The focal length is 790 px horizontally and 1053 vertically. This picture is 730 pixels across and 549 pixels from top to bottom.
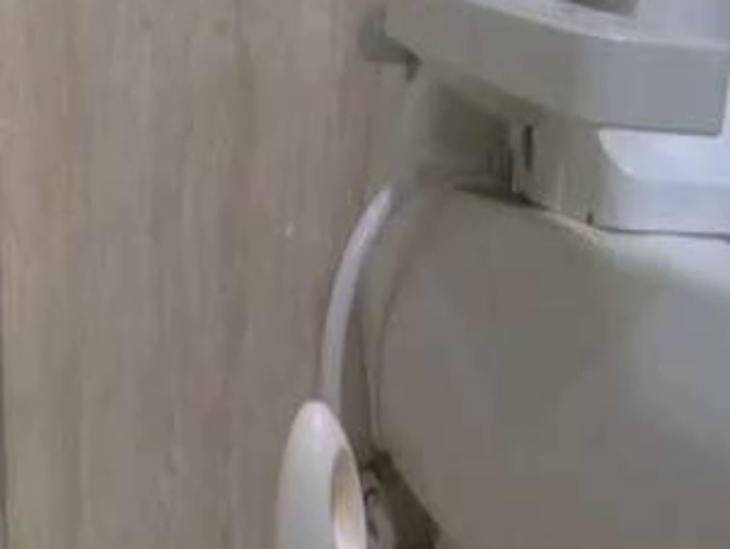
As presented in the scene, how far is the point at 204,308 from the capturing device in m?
0.776

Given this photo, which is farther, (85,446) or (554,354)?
(85,446)

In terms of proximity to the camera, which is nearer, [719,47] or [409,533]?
[719,47]

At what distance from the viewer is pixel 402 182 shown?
605mm

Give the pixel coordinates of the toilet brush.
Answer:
[320,530]

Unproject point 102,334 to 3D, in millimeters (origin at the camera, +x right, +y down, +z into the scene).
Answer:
(-260, 43, 749)

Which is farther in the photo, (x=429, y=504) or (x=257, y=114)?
(x=257, y=114)

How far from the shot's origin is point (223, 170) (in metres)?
0.771

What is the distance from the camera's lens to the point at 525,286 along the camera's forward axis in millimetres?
496

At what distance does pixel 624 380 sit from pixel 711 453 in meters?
0.056

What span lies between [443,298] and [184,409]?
0.320 meters

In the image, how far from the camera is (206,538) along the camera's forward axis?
0.798m

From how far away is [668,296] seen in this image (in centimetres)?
39.9

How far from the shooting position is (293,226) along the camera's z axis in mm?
795

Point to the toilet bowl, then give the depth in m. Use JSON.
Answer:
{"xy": [707, 506], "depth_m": 0.373}

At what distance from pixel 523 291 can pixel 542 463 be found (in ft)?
0.264

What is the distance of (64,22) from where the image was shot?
721 mm

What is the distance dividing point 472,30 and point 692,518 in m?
0.210

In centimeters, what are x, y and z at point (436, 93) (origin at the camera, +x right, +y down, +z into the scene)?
(5.0, -10.2, 62.0)
